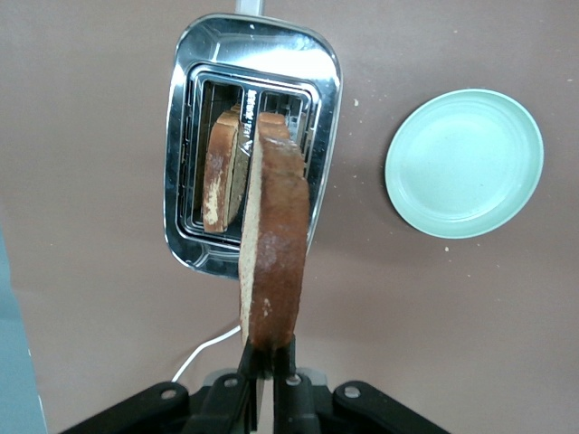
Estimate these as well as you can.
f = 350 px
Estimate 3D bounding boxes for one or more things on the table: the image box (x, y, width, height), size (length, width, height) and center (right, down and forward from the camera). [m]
- mint green plate: [385, 90, 159, 149], [0.193, 0.191, 0.020], [0.231, -0.067, 0.471] m

